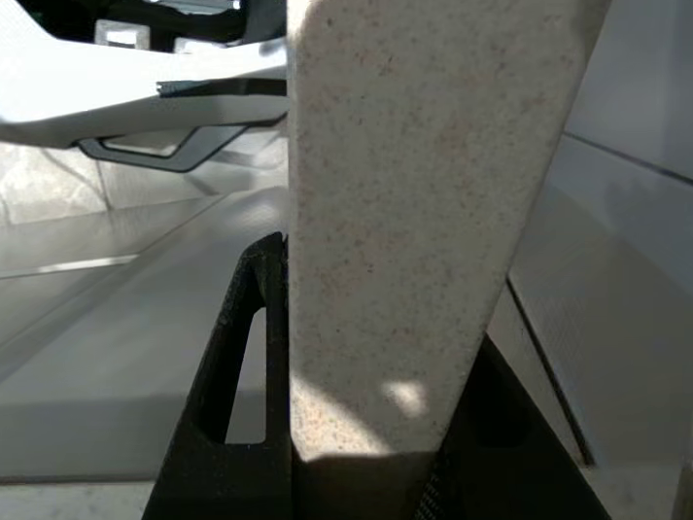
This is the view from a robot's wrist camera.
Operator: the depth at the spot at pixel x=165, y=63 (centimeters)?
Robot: approximately 69.0 centimeters
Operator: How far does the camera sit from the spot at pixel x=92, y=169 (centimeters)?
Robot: approximately 100.2 centimeters
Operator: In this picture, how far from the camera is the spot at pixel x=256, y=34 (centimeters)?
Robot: approximately 69.3 centimeters
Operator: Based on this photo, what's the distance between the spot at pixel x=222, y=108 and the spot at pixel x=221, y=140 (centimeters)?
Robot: approximately 6.1 centimeters
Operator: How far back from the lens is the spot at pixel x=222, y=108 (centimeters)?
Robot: approximately 71.0 centimeters
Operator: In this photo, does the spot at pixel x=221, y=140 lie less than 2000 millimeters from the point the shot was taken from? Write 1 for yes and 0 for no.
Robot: 1
